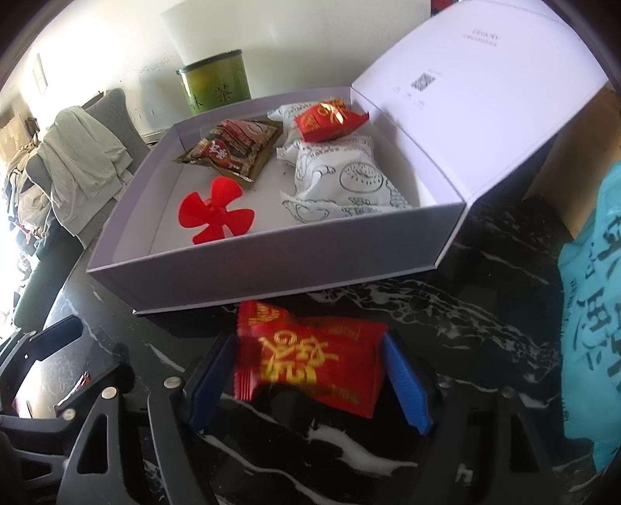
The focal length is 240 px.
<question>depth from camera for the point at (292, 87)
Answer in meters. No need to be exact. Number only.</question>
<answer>0.27</answer>
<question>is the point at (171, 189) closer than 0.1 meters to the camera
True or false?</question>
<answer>false</answer>
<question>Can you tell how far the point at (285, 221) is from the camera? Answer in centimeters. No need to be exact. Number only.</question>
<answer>18</answer>
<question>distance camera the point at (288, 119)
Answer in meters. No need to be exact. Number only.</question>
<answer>0.20</answer>
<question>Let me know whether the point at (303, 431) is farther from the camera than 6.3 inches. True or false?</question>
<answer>false</answer>
